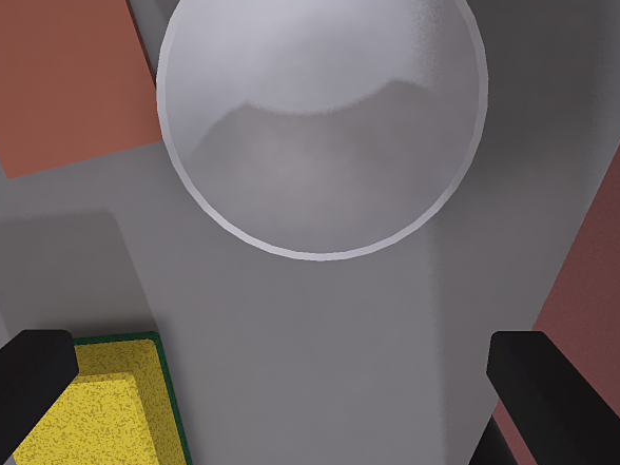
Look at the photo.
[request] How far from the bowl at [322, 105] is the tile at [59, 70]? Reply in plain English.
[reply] The tile at [59, 70] and the bowl at [322, 105] are 10.4 cm apart.
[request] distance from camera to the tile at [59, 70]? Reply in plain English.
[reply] In this image, the depth of the tile at [59, 70] is roughly 17.2 cm.
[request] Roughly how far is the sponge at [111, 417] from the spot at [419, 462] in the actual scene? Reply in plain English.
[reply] distance from the sponge at [111, 417] to the spot at [419, 462] is roughly 16.0 cm
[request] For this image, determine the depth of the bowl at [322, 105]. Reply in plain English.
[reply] In camera coordinates, the bowl at [322, 105] has a depth of 17.5 cm.
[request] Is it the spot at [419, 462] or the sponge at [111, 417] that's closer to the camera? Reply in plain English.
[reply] The nearer to the camera, of the spot at [419, 462] and the sponge at [111, 417], is the sponge at [111, 417].
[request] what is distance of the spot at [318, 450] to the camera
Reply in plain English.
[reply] Looking through the camera, the spot at [318, 450] is about 23.9 cm away.
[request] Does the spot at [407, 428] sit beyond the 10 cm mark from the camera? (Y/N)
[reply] Y.
